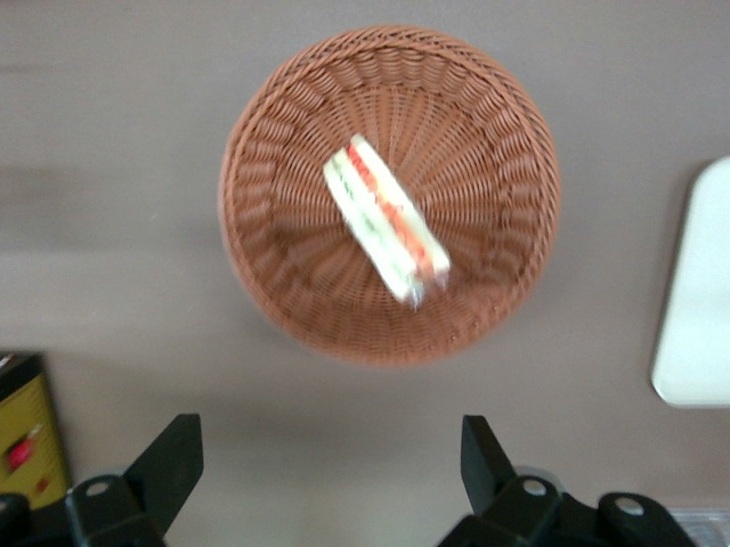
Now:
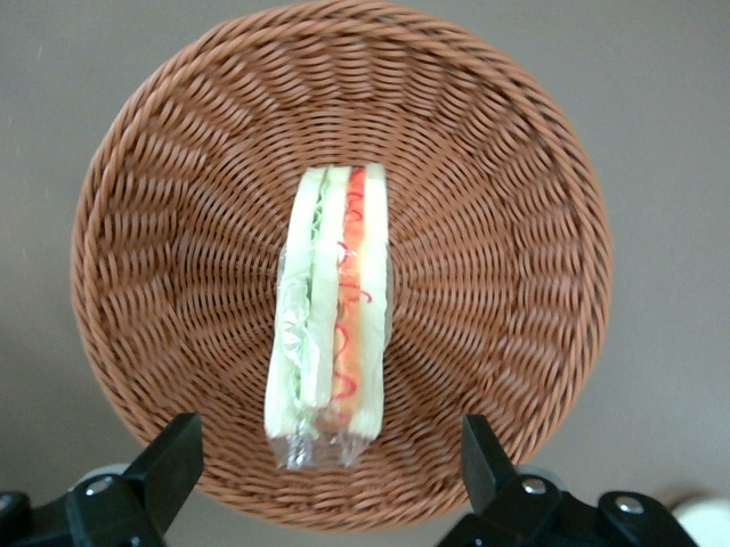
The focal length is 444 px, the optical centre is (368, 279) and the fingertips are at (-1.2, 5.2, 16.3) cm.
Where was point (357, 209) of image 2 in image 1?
[363, 167]
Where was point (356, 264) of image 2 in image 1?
[383, 196]
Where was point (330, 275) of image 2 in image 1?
[375, 211]
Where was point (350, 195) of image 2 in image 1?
[355, 161]
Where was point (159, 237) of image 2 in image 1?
[263, 220]
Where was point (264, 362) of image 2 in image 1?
[355, 276]
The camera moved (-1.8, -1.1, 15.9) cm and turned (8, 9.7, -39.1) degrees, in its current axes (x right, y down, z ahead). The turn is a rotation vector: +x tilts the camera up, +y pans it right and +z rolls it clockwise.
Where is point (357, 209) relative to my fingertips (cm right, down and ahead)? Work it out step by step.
In image 1: (363, 167)
Lens distortion: small, but the parallax is too slight for a reliable depth
Depth ≈ 20.5 cm
Right of the camera = (x - centre x) × depth / focal length = (357 - 368) × 20.5 / 444 = -0.5 cm
Down from the camera = (y - centre y) × depth / focal length = (209 - 279) × 20.5 / 444 = -3.2 cm
From the fingertips = (right, down, depth) - fingertips = (-0.5, -3.2, 20.5) - (-1.2, 5.2, 16.3) = (0.7, -8.4, 4.2) cm
If I closed now, would that point be between the fingertips? no
